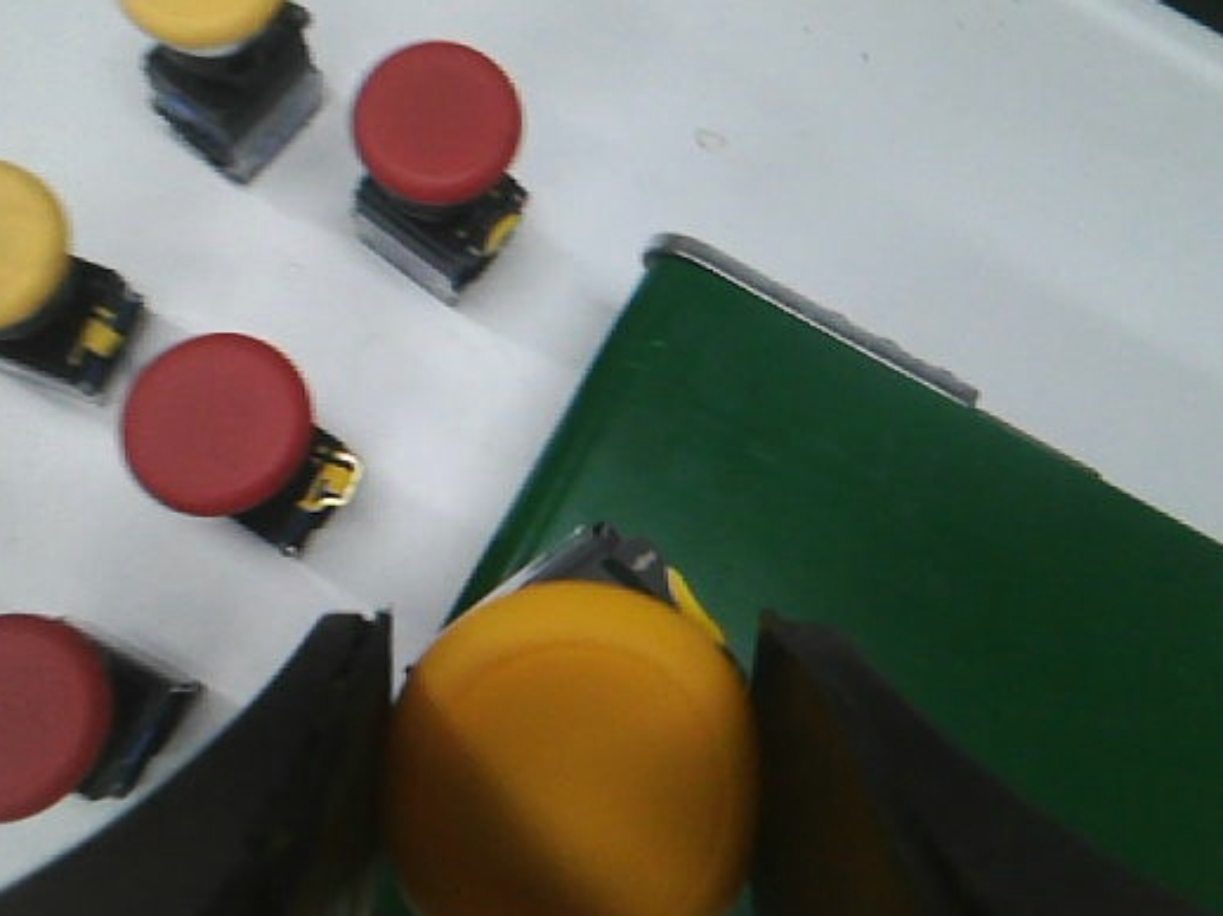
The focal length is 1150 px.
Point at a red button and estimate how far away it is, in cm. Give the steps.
Location: (435, 112)
Endpoints: (363, 86), (511, 160)
Size in the image = sqrt((511 - 363)^2 + (160 - 86)^2) = 165 px
Actual size: about 3.6 cm
Distance = focal length * actual size / size in the image = 1150 * 3.6 / 165 = 25.1 cm
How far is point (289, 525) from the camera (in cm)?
27.2
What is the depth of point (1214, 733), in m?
0.245
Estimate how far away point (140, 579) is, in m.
0.296
